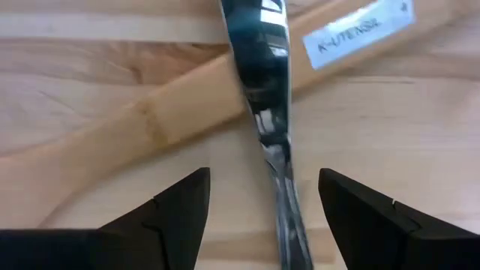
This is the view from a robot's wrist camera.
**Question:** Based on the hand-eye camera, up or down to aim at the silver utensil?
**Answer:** Up.

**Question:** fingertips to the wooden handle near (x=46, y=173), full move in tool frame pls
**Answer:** Left: 91 millimetres, up: 7 millimetres, back: 9 millimetres.

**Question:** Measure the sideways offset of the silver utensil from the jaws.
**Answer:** Left: 6 millimetres.

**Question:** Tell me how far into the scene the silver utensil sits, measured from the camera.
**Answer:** 76 millimetres.

